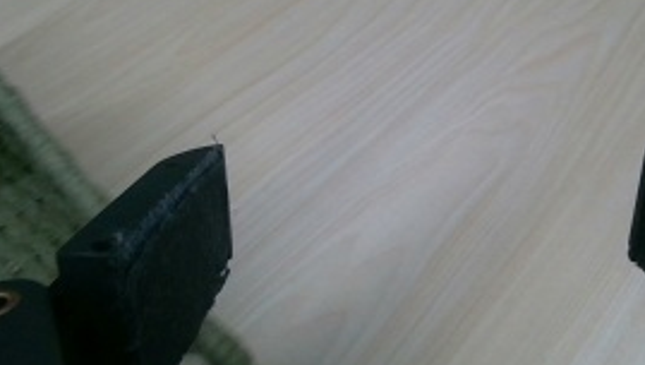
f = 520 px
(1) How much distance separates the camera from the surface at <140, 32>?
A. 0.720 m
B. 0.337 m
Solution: B.
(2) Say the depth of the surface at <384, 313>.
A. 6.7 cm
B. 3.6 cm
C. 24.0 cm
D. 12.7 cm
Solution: C.
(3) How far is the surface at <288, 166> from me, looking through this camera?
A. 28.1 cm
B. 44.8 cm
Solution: A.
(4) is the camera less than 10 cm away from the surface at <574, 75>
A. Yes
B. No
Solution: B.
